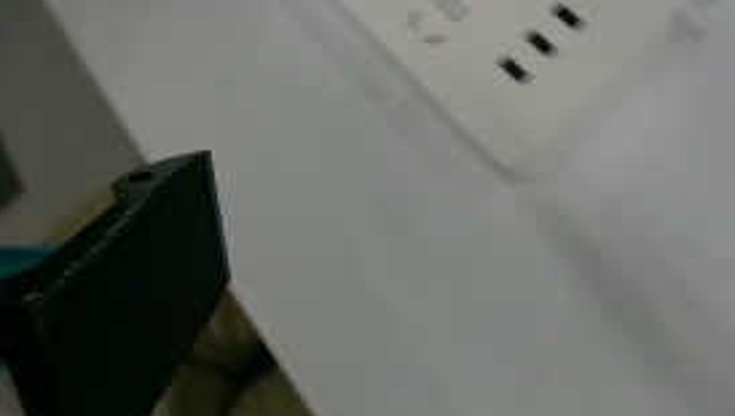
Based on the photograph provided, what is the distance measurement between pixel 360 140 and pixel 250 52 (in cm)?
8.2

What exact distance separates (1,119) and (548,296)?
160.5cm

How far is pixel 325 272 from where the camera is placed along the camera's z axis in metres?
0.266

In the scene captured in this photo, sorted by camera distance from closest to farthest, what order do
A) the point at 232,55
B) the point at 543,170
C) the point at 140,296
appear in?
the point at 140,296 < the point at 543,170 < the point at 232,55

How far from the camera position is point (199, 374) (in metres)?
0.444

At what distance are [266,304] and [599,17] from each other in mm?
188

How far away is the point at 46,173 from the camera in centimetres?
140.1

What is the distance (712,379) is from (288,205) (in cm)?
18.9

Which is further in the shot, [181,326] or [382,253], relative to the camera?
[382,253]

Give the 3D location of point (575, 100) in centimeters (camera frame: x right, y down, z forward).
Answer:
(7.5, -3.9, 20.1)

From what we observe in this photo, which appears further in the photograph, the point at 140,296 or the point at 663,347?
the point at 663,347

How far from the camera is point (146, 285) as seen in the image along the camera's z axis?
0.081 m

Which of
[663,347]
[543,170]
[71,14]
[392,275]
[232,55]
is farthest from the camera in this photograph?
[71,14]

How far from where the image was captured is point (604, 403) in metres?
0.209

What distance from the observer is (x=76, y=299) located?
0.068 metres

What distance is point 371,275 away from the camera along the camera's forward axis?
256mm

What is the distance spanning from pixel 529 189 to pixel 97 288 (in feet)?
0.615

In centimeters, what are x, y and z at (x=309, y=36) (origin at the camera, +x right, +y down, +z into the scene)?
(-2.8, -8.5, 28.9)

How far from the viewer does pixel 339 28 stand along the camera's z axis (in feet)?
0.924

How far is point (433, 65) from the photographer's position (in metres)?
0.227

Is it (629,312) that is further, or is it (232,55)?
(232,55)

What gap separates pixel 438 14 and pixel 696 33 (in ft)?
0.335

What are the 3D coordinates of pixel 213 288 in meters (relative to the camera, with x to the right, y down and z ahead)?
(-0.025, 0.013, 0.100)
